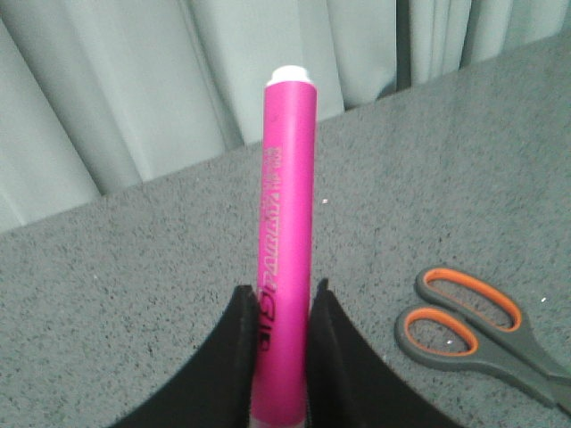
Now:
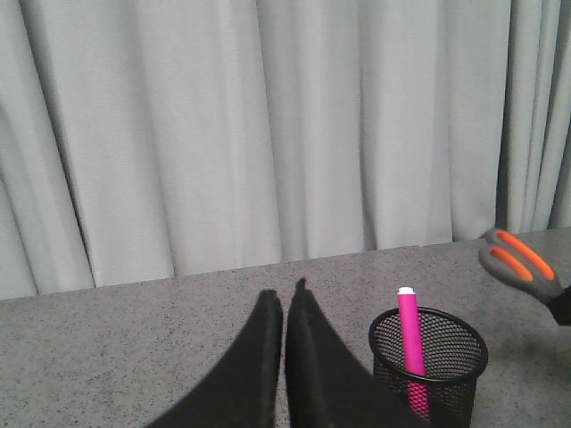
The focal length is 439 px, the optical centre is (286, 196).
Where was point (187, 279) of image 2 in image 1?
out of view
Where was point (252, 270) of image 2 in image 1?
[44, 223]
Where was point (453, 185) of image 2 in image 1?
[338, 28]
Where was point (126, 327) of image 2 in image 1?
out of view
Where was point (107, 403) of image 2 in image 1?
out of view
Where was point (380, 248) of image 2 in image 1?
[247, 141]
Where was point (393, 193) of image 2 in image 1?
[250, 56]
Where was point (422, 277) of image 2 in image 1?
hidden
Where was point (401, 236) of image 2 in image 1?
hidden
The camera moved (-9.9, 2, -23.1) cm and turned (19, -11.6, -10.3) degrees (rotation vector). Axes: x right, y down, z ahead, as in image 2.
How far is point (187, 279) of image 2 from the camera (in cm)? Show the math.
Same point in image 1: out of view, so can't triangulate
Depth by eye ≈ 62.2 cm
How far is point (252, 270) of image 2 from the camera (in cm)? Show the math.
Same point in image 1: (44, 223)
Lens distortion: small
Without the rotation = (44, 223) rotated by (-19, 11.6, 10.3) degrees = (125, 332)
Parallax in x = 125 - 252 = -127 px
Pixels from centre = 125 - 286 = -161 px
Depth = (focal length · move right - pixels from centre · move ahead) / parallax = (439 · (-9.9) - (-161) · (-23.1)) / (-127) = (-4346.1 - 3719.1) / (-127) = -8065.2 / (-127) = 63.5 cm
